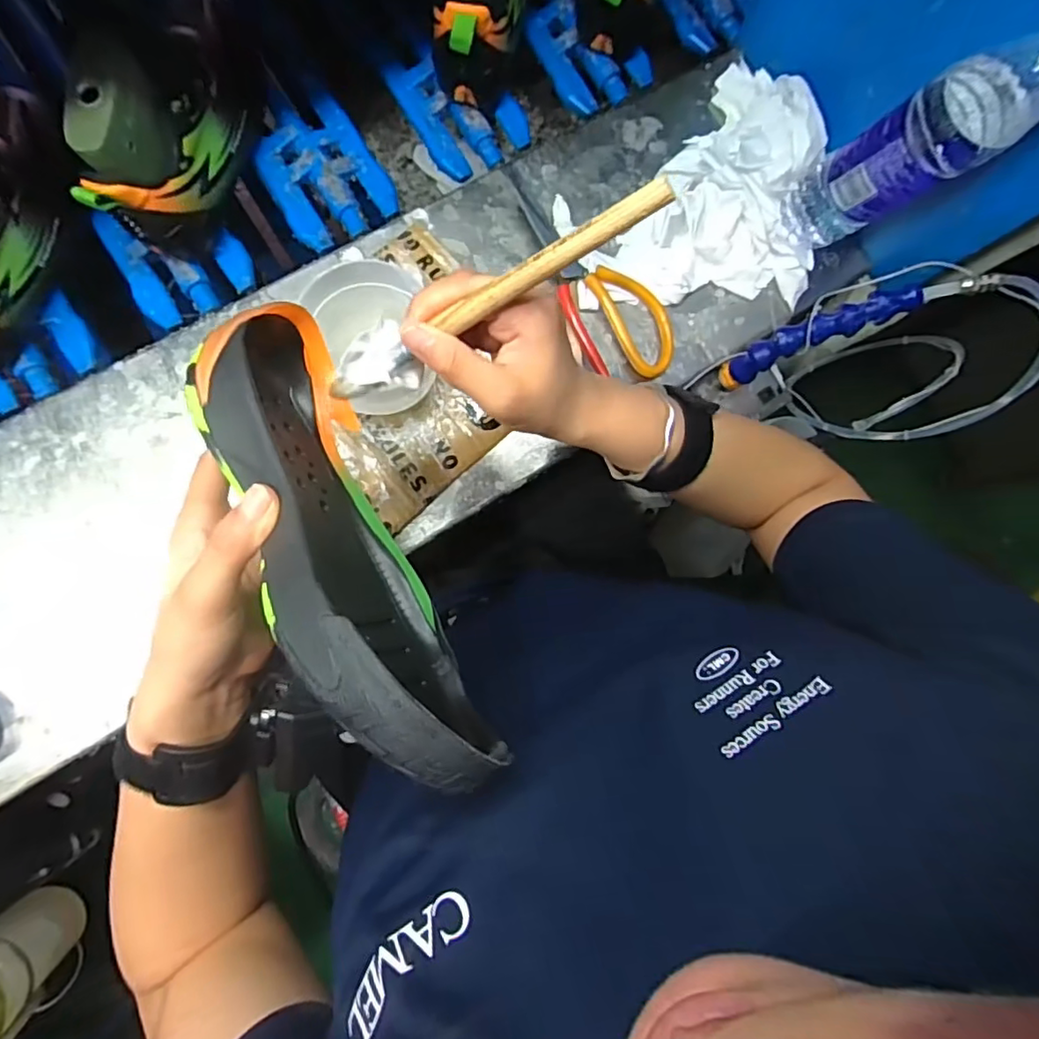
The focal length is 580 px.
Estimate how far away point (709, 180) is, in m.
0.47
